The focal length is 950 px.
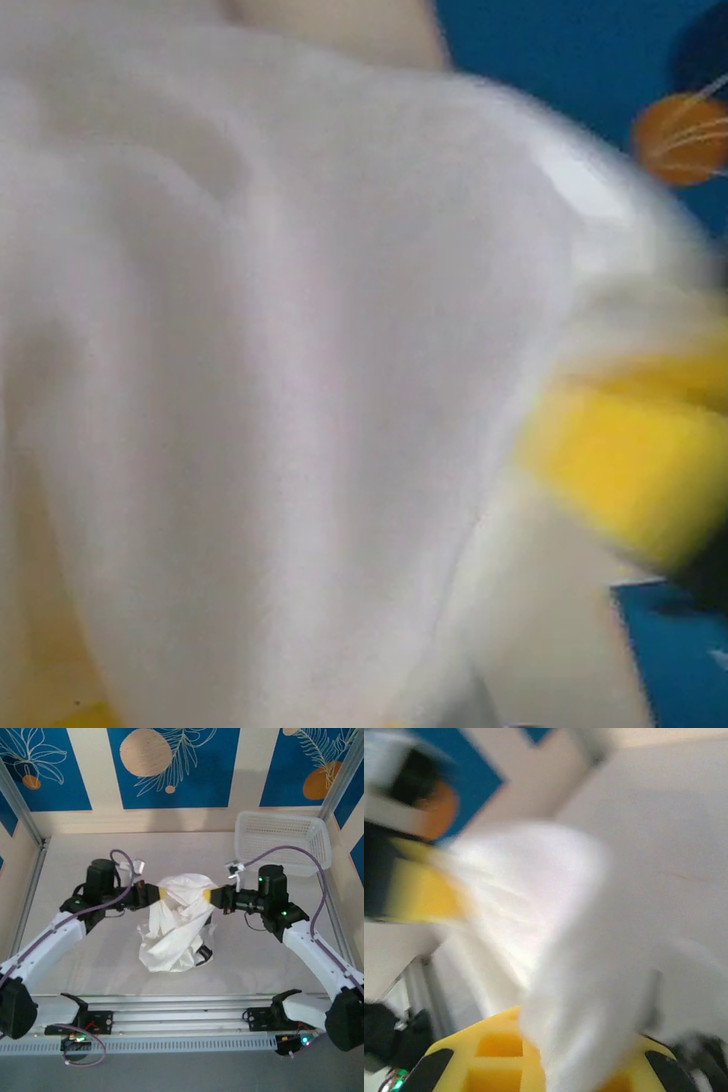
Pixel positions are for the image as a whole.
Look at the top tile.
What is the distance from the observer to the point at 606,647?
2.571ft

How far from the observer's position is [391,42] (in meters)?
0.72

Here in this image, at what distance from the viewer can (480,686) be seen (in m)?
0.82

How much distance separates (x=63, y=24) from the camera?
50.1cm

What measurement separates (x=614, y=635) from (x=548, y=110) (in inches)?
15.94

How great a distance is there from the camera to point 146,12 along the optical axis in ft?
1.91

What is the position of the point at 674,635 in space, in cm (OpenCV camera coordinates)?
(23.1, 20.6, 76.3)

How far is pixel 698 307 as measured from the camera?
217mm

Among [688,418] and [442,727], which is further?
[442,727]

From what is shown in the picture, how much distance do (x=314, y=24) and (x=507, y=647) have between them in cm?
52.5

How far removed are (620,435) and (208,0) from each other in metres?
0.57

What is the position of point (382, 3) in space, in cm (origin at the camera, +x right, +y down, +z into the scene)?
(1.2, -26.6, 71.1)

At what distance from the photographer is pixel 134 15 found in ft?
1.86

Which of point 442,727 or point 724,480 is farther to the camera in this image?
point 442,727

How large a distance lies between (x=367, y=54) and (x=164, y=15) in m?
0.18

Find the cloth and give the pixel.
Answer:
[230,399]

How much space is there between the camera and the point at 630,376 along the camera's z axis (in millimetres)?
189
